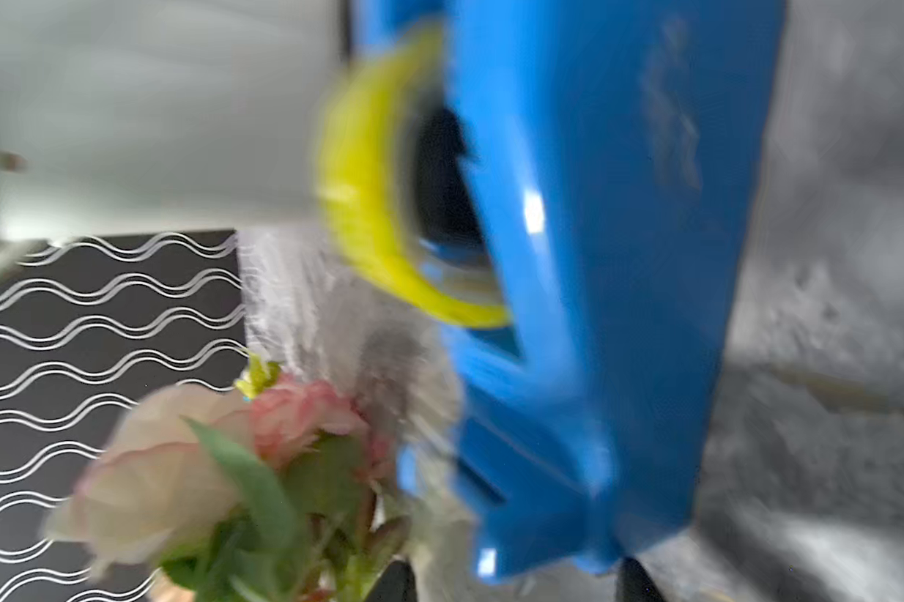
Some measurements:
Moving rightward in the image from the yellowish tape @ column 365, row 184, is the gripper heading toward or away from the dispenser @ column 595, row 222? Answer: toward
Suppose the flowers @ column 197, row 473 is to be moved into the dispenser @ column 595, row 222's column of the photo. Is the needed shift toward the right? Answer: yes
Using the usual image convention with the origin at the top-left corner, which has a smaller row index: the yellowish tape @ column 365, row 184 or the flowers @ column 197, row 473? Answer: the yellowish tape
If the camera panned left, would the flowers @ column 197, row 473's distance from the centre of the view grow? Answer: no
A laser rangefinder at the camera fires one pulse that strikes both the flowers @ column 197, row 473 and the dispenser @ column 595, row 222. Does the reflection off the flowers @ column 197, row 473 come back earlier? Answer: no
